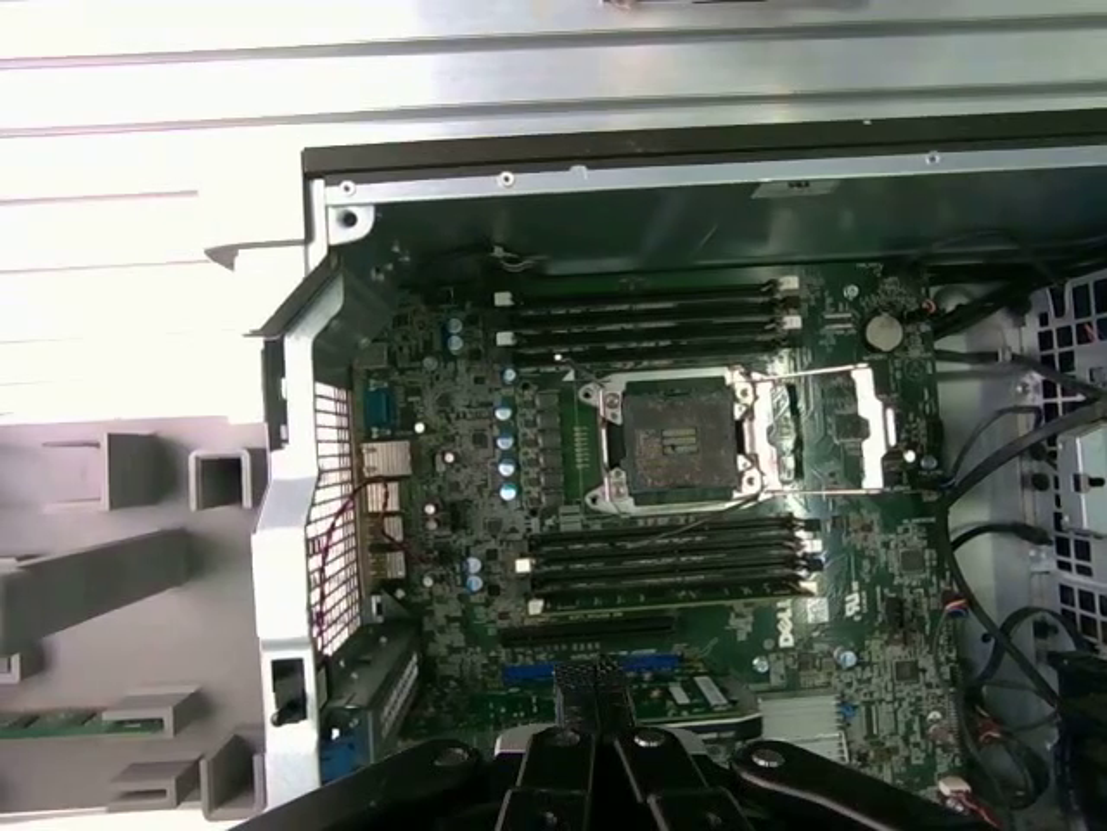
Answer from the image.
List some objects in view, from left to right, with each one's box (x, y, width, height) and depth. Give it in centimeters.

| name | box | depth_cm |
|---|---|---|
| green motherboard | [355, 263, 603, 530] | 36.1 |
| black cable | [906, 229, 111, 38] | 36.3 |
| black cable | [934, 350, 173, 50] | 35.8 |
| black cable | [934, 502, 125, 204] | 36.0 |
| black cable | [943, 400, 164, 109] | 29.9 |
| black cable | [951, 521, 101, 31] | 37.4 |
| black cable | [951, 665, 64, 164] | 35.7 |
| black cable | [969, 606, 122, 80] | 35.5 |
| black cable | [984, 731, 68, 79] | 35.6 |

